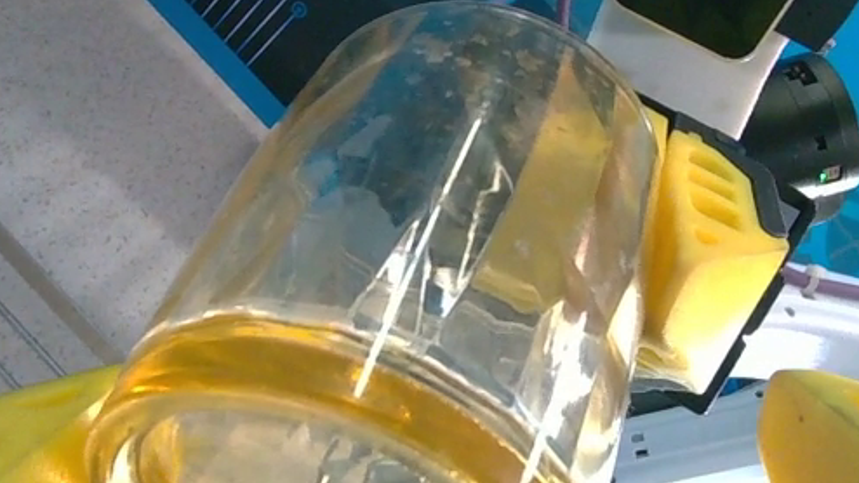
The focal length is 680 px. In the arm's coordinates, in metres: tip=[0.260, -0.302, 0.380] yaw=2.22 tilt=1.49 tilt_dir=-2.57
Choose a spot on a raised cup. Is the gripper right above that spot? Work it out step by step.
Raised cup: at (397, 261)
Going straight down, the gripper lands: below the picture
Error right in the picture ≈ -0.025 m
Error up in the picture ≈ -0.002 m
Picture right, in the arm's axes = (cos(yaw), sin(yaw)) = (cos(2.22), sin(2.22)) = (-0.605, 0.797)
Picture up, in the arm's axes = (-sin(yaw), cos(yaw)) = (-0.797, -0.605)
Move = error right × picture right + error up × picture up = -0.025 × (-0.605, 0.797) + (-0.002) × (-0.797, -0.605) = (0.017, -0.019) m
Goal = tip + move = (0.260, -0.302) + (0.017, -0.019) = (0.277, -0.321) m
Distance to move = √(0.017² + (-0.019)²) = 0.025 m
Lined up (within 0.02 m)? 0.025 ≥ 0.02, so no
